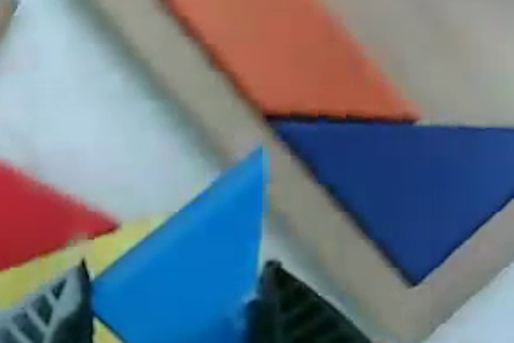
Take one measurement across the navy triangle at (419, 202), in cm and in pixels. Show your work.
Actual span ≈ 3.5 cm
Endpoints: (415, 284), (423, 127)
Apparent span = √((423 - 415)² + (284 - 127)²) = 157 px
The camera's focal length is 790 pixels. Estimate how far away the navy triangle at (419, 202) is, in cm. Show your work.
Depth = focal length × actual span / apparent span = 790 × 3.5 / 157 = 17.6 cm
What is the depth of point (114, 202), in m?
0.187
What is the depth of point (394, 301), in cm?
18.0
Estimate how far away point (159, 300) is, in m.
0.115
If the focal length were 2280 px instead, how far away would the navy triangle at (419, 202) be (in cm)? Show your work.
Depth = focal length × actual span / apparent span = 2280 × 3.5 / 157 = 50.8 cm
